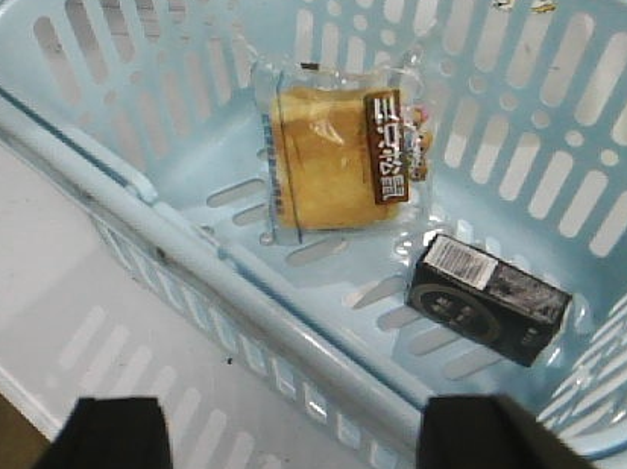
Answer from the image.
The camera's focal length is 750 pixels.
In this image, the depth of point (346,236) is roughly 0.449 meters.
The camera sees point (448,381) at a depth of 0.401 meters.
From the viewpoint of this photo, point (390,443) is 0.214 meters away.
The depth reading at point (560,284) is 0.435 meters.
